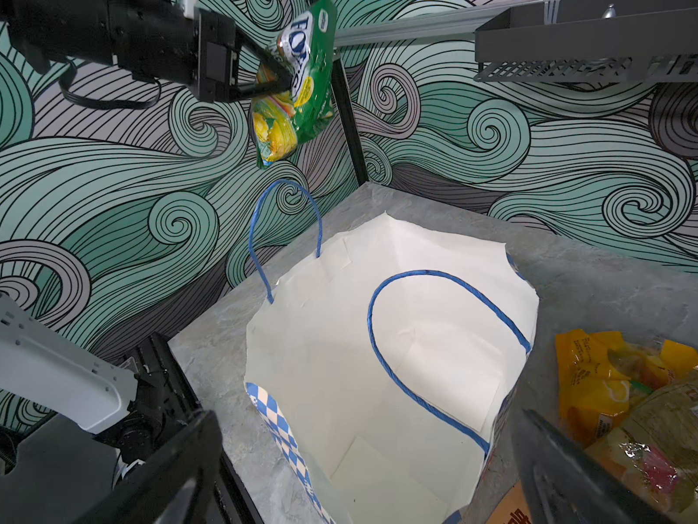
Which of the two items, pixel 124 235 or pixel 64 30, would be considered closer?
pixel 64 30

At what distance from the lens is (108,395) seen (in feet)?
1.296

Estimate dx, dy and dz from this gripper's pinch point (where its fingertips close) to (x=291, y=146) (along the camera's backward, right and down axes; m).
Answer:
(-0.251, -0.070, -0.176)

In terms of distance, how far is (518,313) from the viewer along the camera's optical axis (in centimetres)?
27.8

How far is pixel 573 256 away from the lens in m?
0.563

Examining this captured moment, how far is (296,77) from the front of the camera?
12.37 inches

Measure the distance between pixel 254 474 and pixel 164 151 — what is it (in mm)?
608

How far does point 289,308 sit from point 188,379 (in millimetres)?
426

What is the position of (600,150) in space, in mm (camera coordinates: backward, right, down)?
(-493, 447, -185)

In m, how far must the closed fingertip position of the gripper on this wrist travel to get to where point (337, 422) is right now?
0.386

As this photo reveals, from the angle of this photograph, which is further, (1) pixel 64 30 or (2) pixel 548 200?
(2) pixel 548 200

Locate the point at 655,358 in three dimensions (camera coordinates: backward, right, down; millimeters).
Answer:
(-349, 386, 114)

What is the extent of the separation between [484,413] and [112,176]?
0.779 m

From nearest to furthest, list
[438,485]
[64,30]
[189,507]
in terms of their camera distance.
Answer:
1. [189,507]
2. [64,30]
3. [438,485]

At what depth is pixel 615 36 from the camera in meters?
0.292

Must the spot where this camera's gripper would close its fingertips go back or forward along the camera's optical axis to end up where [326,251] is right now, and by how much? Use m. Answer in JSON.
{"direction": "forward", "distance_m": 0.270}

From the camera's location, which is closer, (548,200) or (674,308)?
(674,308)

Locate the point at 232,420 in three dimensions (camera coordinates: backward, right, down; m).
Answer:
(-0.537, -0.203, 0.262)

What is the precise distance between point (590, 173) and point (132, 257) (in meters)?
0.951

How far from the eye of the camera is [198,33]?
25.9 cm

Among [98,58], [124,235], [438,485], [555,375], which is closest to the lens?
[98,58]

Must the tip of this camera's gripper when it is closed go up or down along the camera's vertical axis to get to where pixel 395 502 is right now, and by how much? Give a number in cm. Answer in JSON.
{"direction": "down", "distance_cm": 24.5}

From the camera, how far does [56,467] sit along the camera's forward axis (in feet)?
1.899

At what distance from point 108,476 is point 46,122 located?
0.571 meters

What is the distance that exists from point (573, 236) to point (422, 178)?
1.292ft

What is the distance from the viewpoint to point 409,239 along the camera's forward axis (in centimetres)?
35.5

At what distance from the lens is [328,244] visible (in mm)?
363
